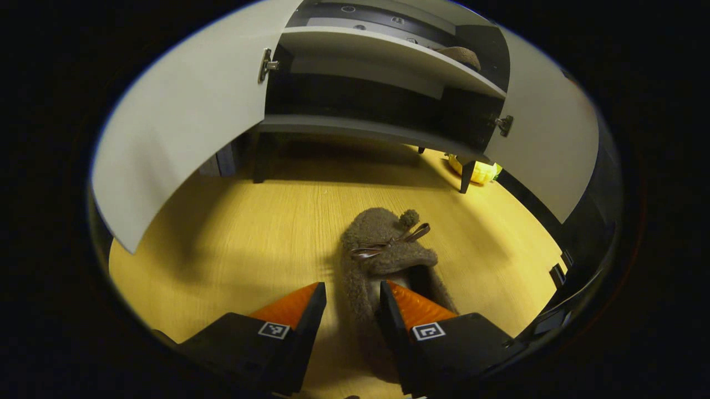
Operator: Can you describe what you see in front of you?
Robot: A low cabinet on legs stands ahead with its doors open, showing its shelves. A fuzzy slipper with a bow is on the wooden floor between my gripper's fingers.
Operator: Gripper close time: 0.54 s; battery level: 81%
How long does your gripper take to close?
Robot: 0.54 s
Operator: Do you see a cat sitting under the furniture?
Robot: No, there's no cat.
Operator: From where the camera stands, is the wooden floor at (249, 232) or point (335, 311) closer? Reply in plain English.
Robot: It's point (335, 311).
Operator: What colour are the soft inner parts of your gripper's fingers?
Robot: Orange.
